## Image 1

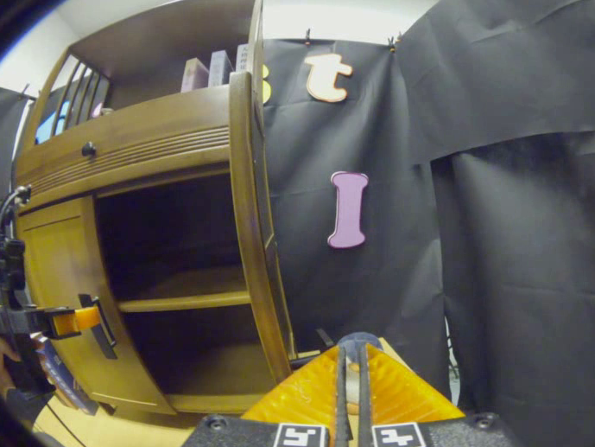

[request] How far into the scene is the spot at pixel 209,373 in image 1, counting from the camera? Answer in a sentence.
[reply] The spot at pixel 209,373 in image 1 appears at a camera distance of 637 mm.
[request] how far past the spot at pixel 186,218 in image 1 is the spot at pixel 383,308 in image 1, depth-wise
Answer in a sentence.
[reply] From the viewpoint, the spot at pixel 383,308 in image 1 is farther than the spot at pixel 186,218 in image 1 by approximately 300 mm.
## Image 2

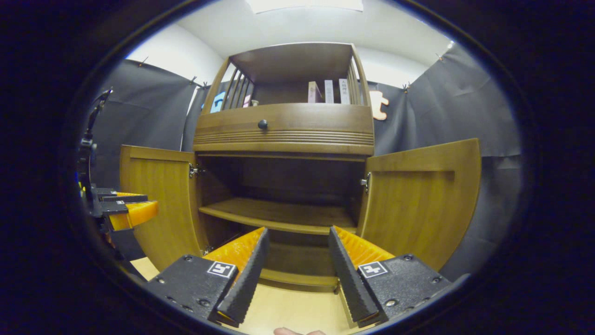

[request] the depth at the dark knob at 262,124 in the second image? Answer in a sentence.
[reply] Along the camera's viewing axis, the dark knob at 262,124 in the second image is 349 mm out.
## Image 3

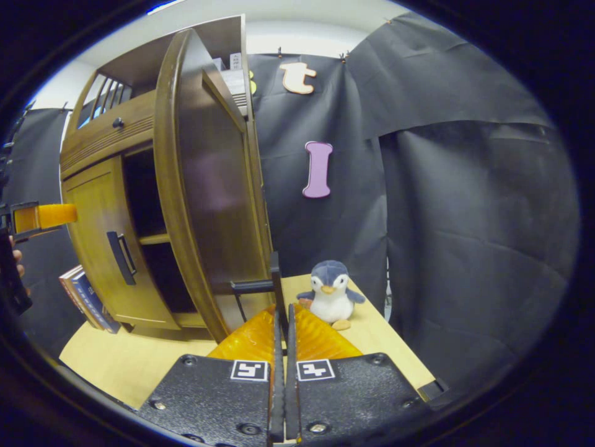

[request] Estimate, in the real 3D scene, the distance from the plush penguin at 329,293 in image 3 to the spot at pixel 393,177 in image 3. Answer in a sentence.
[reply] The distance from the plush penguin at 329,293 in image 3 to the spot at pixel 393,177 in image 3 is 650 mm.
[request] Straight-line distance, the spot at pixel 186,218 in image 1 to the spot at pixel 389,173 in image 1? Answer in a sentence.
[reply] In the real scene, the spot at pixel 186,218 in image 1 and the spot at pixel 389,173 in image 1 are separated by 760 mm, point to point.
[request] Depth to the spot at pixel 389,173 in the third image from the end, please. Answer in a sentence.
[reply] The scene depth at the spot at pixel 389,173 in the third image from the end is 1036 mm.
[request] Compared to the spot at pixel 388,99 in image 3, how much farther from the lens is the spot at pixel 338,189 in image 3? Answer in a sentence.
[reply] Depth-wise, the spot at pixel 338,189 in image 3 exceeds the spot at pixel 388,99 in image 3 by 372 mm.
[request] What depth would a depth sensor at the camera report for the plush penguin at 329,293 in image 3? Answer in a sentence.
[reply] Measured from the camera, the plush penguin at 329,293 in image 3 is 477 mm away.
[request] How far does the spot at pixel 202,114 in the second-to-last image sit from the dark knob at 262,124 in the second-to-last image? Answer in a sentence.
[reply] The dark knob at 262,124 in the second-to-last image and the spot at pixel 202,114 in the second-to-last image are 256 mm apart.
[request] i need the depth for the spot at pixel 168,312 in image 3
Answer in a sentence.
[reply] The camera is separated from the spot at pixel 168,312 in image 3 by 397 mm.
